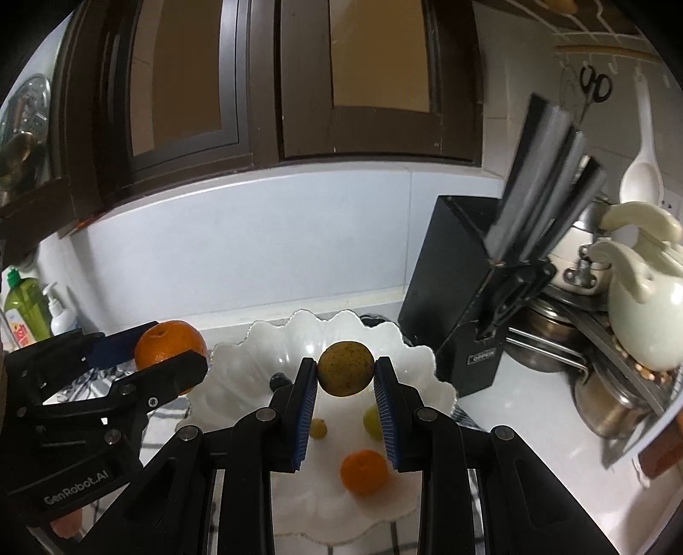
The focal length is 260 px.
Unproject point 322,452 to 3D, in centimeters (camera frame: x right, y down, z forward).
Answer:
(-2.5, 16.9, 24.4)

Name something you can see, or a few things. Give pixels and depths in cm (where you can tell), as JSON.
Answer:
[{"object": "dark berry", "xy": [278, 380]}, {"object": "yellowish-brown fruit", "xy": [346, 368], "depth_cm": 11.3}, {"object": "black knife block", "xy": [453, 290], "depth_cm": 24.4}]

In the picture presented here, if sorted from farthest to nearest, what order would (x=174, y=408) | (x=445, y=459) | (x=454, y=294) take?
(x=174, y=408)
(x=454, y=294)
(x=445, y=459)

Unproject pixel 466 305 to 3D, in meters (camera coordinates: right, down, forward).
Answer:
(0.111, 0.010, 0.223)

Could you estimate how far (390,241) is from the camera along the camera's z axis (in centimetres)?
38.2

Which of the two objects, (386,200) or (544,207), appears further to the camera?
(386,200)

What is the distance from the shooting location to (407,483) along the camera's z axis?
183 millimetres

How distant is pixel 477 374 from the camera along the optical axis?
0.28 meters

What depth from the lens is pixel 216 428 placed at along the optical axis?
238 mm

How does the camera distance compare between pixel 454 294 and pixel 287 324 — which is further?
pixel 287 324

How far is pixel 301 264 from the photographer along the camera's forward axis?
0.37m

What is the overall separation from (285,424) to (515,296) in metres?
0.21

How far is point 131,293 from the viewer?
32.2cm

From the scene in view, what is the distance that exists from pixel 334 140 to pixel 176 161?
29.0 cm

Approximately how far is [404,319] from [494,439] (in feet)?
1.09

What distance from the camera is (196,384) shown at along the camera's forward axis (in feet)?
0.37

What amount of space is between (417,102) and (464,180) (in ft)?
0.53

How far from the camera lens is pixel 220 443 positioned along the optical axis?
67mm
